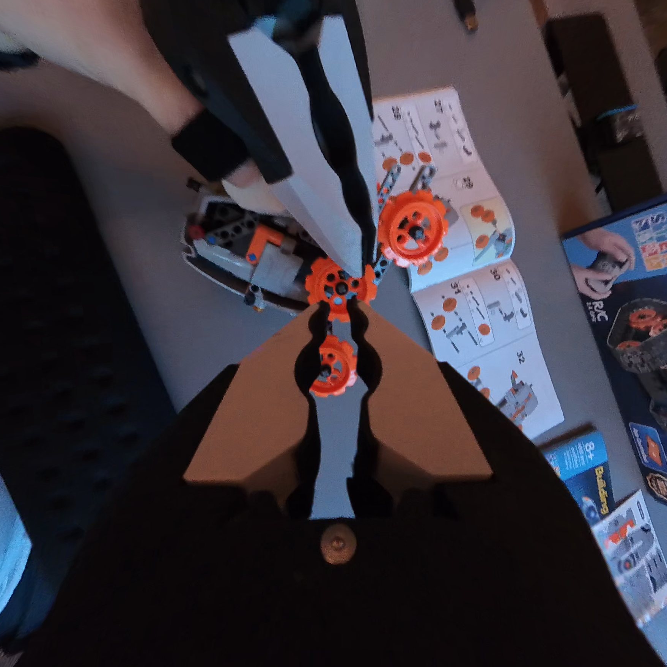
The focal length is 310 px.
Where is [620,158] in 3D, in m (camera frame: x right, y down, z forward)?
(0.357, -0.216, 0.362)

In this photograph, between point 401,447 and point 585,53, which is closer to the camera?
point 401,447

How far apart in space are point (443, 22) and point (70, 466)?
508mm

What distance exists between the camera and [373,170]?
5.80 inches

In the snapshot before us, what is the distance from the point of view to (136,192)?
238 millimetres

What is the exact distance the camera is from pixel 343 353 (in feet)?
0.586

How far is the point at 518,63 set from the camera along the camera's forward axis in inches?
13.05

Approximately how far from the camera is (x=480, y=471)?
0.064 m

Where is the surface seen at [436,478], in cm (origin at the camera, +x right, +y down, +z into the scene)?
(2.2, 3.0, 6.3)

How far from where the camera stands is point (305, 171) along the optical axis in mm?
118

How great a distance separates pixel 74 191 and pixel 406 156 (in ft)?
0.891

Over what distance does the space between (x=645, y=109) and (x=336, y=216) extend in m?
0.528

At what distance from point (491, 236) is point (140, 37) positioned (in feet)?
0.949

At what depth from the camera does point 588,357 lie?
1.096 feet

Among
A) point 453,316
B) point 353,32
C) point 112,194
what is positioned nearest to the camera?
point 353,32

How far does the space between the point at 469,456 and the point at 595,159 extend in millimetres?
473

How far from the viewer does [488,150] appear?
31.6cm

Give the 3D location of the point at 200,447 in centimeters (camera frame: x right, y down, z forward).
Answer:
(-3.0, 2.6, 7.2)

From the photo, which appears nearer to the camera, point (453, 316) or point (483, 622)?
point (483, 622)

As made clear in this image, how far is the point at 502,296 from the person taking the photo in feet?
0.997

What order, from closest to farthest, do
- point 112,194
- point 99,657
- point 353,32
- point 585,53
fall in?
point 99,657 < point 353,32 < point 112,194 < point 585,53

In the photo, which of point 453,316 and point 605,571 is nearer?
point 605,571
